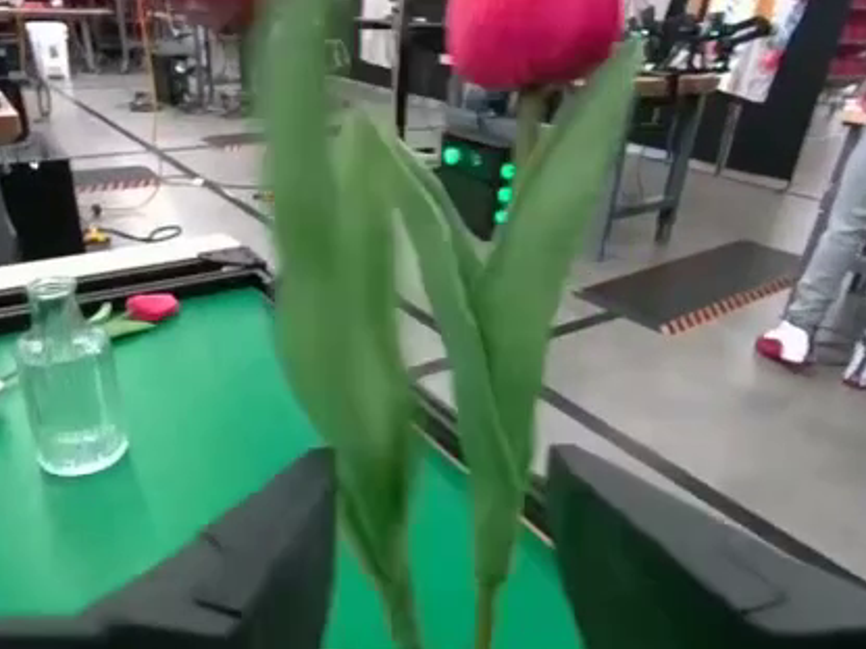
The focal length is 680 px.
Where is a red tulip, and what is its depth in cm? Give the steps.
Pixel: (529, 36)
Opposite edges: (448, 40), (617, 40)
Size in pixels = 617 - 448 = 169 px
Actual size ≈ 3.2 cm
Depth = focal length × actual size / size in pixels = 680 × 3.2 / 169 = 12.9 cm
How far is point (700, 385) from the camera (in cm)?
225.4
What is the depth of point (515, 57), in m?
0.124
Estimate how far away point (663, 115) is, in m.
3.248
